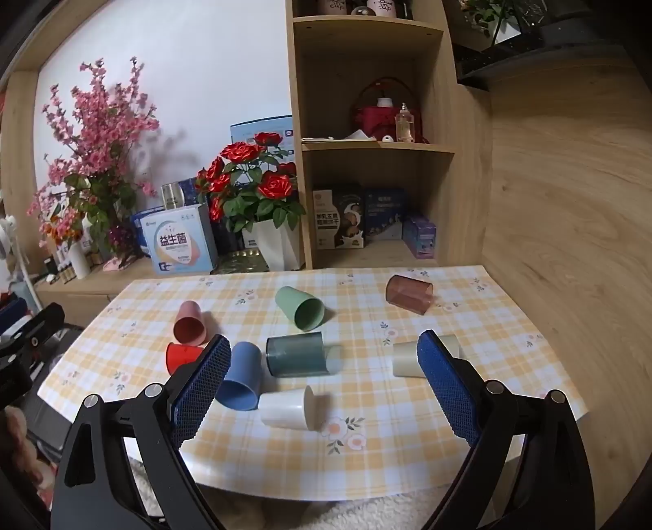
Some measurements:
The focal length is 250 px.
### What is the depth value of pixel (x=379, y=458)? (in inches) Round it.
Maybe 10 inches.

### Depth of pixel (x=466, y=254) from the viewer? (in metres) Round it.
It's 0.69 metres away.

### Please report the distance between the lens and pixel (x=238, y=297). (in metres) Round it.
I'd say 0.63 metres.

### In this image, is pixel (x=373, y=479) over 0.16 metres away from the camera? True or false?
true

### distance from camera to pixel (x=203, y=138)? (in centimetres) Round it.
The camera is 88 centimetres from pixel (x=203, y=138).

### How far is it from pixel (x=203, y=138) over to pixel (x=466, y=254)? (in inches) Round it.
43 inches

